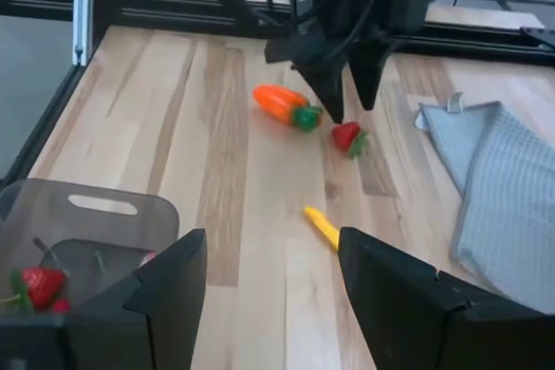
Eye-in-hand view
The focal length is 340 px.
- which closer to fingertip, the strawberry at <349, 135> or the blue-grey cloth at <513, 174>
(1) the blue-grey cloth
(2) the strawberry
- (2) the strawberry
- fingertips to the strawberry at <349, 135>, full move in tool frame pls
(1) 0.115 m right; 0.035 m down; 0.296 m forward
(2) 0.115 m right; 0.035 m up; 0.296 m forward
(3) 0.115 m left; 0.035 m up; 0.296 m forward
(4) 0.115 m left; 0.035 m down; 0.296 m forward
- (1) 0.115 m right; 0.035 m down; 0.296 m forward
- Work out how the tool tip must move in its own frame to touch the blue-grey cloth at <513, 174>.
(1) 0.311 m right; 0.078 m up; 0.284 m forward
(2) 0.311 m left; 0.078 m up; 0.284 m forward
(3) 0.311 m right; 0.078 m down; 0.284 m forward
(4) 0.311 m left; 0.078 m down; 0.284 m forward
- (3) 0.311 m right; 0.078 m down; 0.284 m forward
